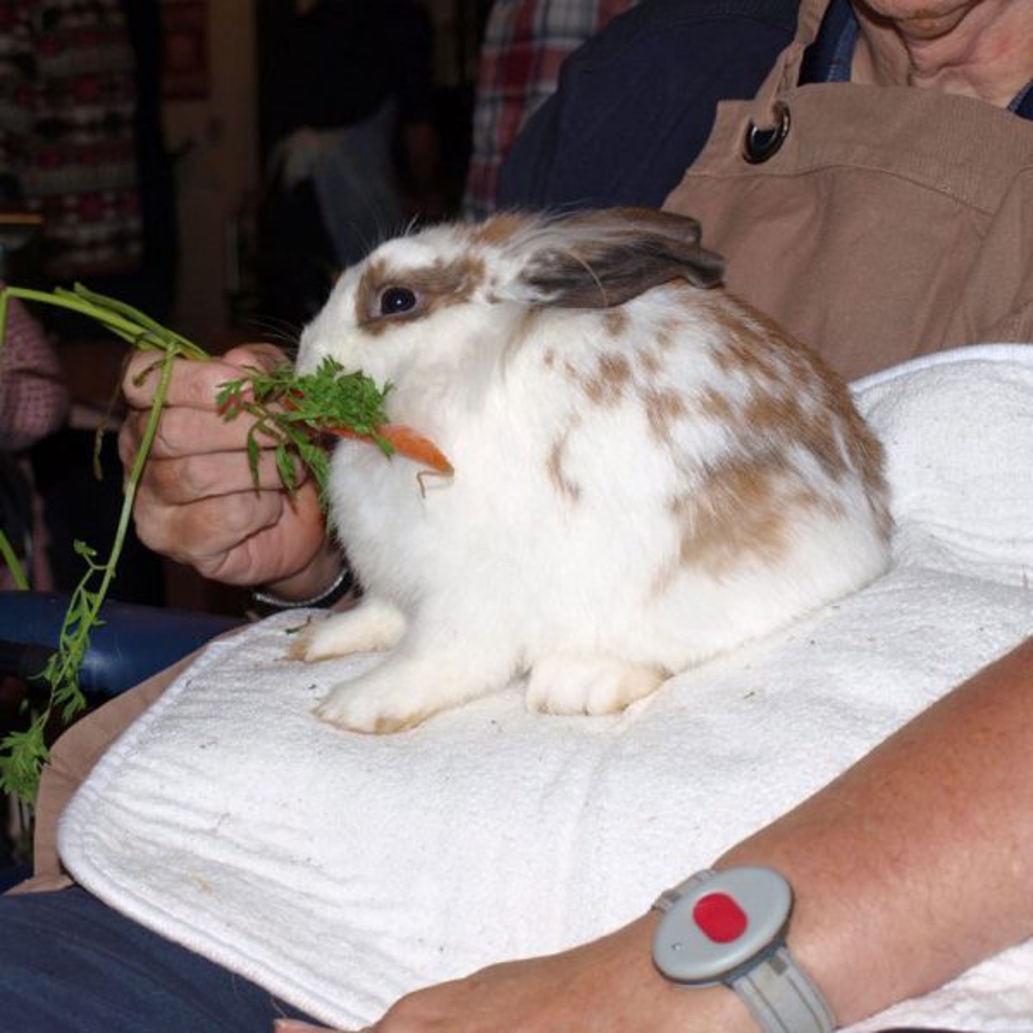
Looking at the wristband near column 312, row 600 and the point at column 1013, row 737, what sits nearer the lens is the point at column 1013, row 737.
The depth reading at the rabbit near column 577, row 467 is eighty-seven centimetres.
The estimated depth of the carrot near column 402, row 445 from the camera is eighty-eight centimetres.
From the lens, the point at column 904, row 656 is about eighty-four centimetres away.
